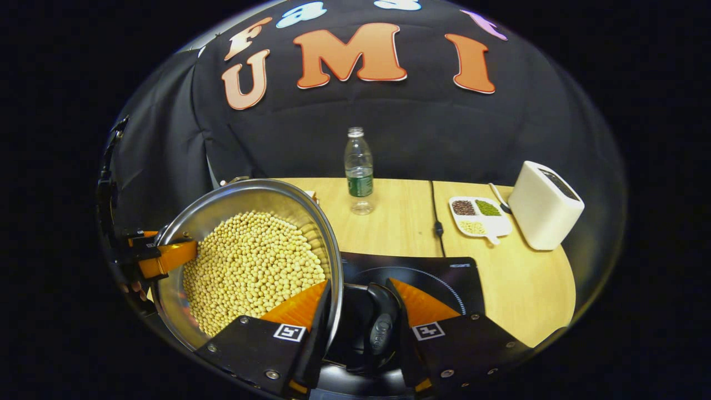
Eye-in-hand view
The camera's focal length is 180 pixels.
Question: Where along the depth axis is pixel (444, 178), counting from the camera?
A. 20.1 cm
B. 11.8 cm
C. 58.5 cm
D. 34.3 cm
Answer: C. 58.5 cm

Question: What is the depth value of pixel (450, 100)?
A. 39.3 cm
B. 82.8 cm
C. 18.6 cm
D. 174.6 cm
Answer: A. 39.3 cm

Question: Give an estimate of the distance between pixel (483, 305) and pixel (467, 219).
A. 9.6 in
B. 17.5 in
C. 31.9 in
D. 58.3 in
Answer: A. 9.6 in

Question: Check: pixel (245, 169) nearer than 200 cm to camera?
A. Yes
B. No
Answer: A. Yes

